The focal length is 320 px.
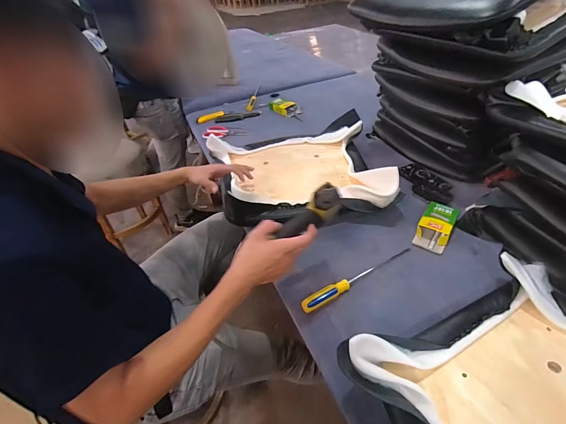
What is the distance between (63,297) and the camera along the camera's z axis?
48.8 cm

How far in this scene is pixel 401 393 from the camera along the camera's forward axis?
0.477m

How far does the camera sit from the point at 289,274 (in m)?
0.728

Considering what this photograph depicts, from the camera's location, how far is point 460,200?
36.36 inches

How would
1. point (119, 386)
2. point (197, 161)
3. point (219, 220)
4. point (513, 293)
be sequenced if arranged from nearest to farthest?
point (119, 386) → point (513, 293) → point (219, 220) → point (197, 161)

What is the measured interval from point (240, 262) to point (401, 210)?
558 mm

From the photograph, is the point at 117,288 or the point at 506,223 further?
the point at 506,223

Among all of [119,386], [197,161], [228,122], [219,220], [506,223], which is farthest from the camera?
[197,161]

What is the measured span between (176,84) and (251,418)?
4.988 feet

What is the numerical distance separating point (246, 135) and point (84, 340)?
104.9 centimetres

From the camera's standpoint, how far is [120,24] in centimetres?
134.8

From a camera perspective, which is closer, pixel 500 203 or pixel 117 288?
pixel 117 288

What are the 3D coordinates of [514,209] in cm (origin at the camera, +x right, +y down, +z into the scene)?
(55.0, -0.5, 73.9)

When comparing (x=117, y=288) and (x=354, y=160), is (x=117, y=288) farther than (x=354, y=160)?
No

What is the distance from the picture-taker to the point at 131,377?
18.55 inches

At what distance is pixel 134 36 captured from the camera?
55.48 inches

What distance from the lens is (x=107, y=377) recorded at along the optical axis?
0.461 m

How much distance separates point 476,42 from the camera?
72.8cm

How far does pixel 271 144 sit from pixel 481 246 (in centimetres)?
74.3

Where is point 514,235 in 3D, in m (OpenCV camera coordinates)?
(0.559, 0.056, 0.751)

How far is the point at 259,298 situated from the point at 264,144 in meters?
0.744

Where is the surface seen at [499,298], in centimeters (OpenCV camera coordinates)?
(42.4, 16.9, 60.8)

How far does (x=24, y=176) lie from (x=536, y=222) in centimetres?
94.9
